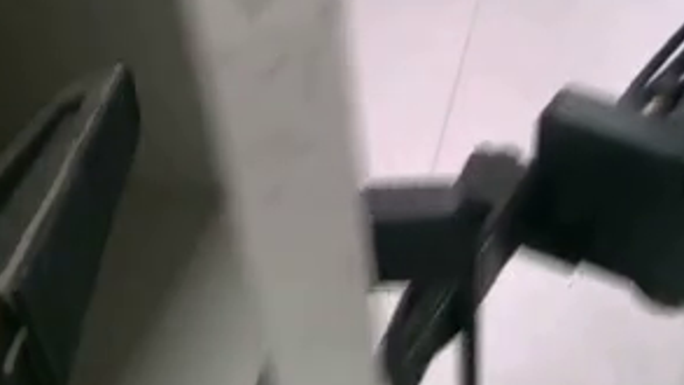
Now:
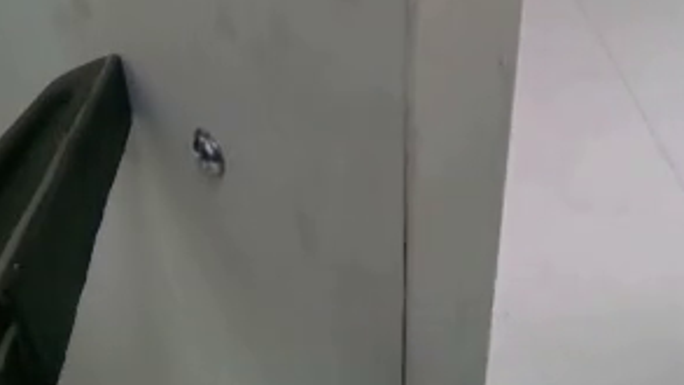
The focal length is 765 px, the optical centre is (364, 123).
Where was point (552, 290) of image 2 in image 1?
out of view
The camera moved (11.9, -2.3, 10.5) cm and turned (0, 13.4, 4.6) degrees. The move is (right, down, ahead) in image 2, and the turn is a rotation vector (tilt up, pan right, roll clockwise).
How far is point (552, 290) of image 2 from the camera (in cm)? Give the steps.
Same point in image 1: out of view, so can't triangulate
Depth by eye ~ 89.4 cm
